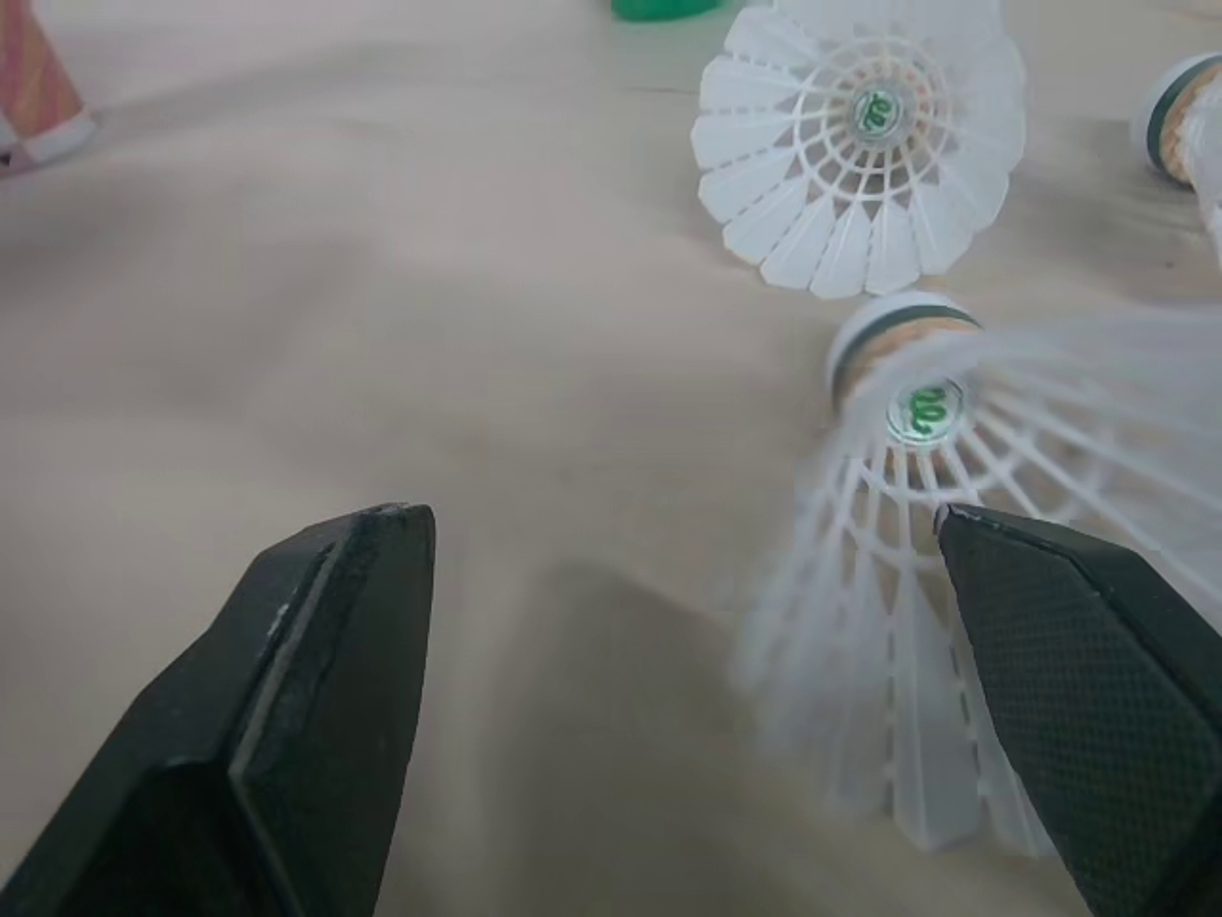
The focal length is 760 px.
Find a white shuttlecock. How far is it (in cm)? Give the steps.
Location: (860, 134)
Opposite edges: (695, 149), (1022, 149)
Span in the image = 1022 - 695 = 327 px
Real span ~ 6.6 cm
Depth = focal length * real span / span in the image = 760 * 6.6 / 327 = 15.3 cm
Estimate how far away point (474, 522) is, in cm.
11.6
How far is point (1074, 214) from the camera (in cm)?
15.0
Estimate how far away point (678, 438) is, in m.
0.124
